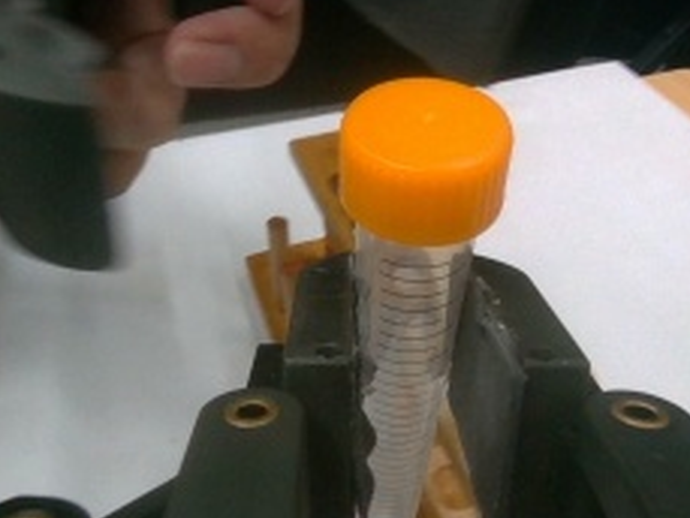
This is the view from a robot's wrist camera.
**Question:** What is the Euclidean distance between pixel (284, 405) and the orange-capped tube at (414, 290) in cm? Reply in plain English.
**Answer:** The estimated distance from the orange-capped tube at (414, 290) to pixel (284, 405) is 2.0 cm.

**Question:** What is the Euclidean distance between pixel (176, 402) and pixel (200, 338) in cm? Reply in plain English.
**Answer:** The estimated distance from pixel (200, 338) to pixel (176, 402) is 4.1 cm.

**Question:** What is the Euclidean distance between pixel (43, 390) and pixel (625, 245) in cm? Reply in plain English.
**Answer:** The estimated distance from pixel (625, 245) to pixel (43, 390) is 34.1 cm.

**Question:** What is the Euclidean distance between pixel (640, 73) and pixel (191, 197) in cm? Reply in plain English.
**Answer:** The estimated distance from pixel (191, 197) to pixel (640, 73) is 133.9 cm.

